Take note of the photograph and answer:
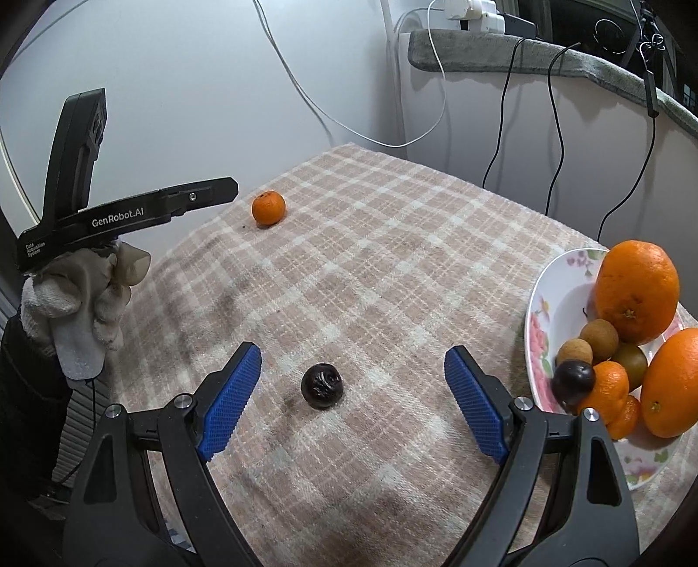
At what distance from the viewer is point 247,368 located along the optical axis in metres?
0.10

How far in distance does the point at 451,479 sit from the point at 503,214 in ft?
0.79

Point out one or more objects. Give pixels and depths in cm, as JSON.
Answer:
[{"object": "dark round fruit", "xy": [322, 386], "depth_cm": 14.1}, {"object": "plate", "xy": [541, 313], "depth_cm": 13.3}]

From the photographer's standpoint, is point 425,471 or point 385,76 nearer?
point 425,471

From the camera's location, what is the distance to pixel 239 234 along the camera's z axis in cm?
28.3

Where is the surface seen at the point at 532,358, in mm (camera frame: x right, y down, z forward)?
(94, 43, 112)

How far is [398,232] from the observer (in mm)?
242

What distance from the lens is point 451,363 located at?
0.11m

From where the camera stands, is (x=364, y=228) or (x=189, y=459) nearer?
(x=189, y=459)

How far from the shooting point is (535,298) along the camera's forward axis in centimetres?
13.4

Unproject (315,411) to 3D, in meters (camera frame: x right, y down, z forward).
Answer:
(-0.021, 0.081, 0.146)

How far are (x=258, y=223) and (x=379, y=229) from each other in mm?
143

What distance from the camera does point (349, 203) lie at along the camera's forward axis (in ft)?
0.94

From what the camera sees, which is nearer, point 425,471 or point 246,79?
point 425,471

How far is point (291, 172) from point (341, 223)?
6.32 inches

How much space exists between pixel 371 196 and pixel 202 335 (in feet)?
0.73

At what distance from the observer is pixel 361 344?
0.17 meters

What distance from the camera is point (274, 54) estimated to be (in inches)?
10.44
